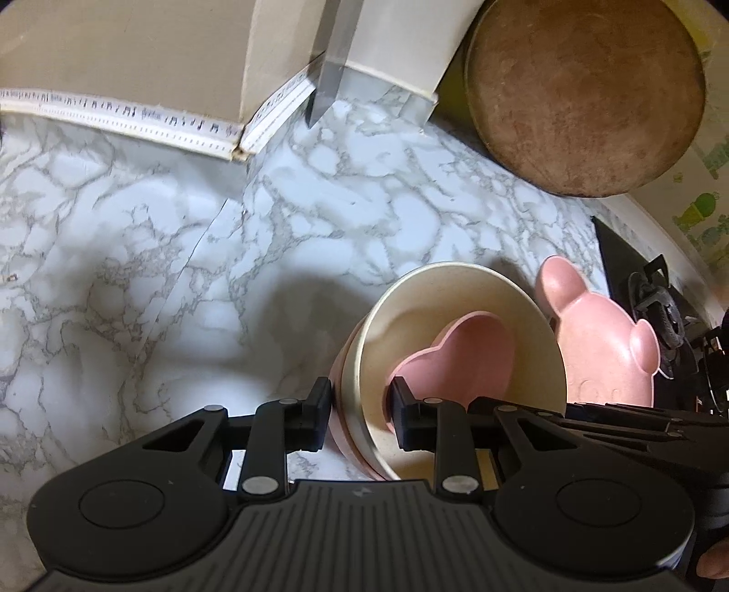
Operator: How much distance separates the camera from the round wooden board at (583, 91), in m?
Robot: Approx. 0.306 m.
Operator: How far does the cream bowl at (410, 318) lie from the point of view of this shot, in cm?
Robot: Approx. 16.9 cm.
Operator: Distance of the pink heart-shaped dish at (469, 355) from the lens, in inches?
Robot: Approx. 6.6 in.
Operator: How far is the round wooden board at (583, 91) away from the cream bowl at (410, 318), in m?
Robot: Approx. 0.410 m.
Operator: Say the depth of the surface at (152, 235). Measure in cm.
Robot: Approx. 24.5 cm.
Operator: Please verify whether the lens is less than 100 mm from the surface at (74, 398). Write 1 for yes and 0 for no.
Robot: 0
